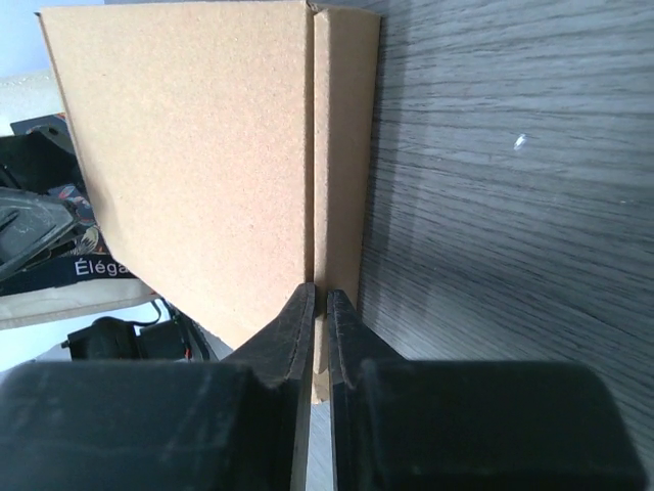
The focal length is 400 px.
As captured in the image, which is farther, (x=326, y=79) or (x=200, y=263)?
(x=200, y=263)

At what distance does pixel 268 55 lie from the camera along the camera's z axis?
122mm

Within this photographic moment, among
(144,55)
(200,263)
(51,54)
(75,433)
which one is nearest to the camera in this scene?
(75,433)

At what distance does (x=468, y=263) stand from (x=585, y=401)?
90mm

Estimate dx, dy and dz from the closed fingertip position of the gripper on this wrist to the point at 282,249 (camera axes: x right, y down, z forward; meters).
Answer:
(-0.014, -0.016, 0.001)

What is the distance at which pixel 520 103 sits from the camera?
9.5 centimetres

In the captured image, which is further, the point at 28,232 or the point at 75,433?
the point at 28,232

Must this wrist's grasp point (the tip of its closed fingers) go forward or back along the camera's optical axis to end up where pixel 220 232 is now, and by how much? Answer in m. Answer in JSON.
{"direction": "forward", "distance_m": 0.028}

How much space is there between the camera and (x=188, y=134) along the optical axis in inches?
6.51

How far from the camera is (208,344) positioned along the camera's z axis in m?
0.503

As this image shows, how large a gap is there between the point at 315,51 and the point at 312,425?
0.735 ft

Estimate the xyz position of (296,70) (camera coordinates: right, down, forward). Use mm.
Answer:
(-9, -51, 116)

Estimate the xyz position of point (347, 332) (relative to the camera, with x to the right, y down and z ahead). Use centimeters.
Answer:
(0.5, 2.1, 9.6)

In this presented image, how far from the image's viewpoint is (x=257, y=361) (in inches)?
3.06

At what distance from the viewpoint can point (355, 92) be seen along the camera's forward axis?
0.123m

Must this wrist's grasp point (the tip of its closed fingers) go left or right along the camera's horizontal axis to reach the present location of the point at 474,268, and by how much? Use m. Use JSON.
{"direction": "right", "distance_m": 0.046}

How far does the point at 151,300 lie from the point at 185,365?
23.76 inches

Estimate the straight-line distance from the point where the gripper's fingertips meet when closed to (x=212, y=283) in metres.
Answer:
0.076

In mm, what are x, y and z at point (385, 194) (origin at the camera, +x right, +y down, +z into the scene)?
(21, -18, 145)

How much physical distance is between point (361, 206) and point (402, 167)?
2.2 cm

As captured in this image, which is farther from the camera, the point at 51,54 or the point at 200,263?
the point at 51,54

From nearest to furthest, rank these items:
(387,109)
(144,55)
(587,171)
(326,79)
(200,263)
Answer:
1. (587,171)
2. (326,79)
3. (387,109)
4. (144,55)
5. (200,263)

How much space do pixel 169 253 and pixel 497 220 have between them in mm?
178

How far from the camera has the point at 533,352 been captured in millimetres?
107

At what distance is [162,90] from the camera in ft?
0.545

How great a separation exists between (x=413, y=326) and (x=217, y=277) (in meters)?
0.099

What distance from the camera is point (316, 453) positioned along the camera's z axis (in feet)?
0.865
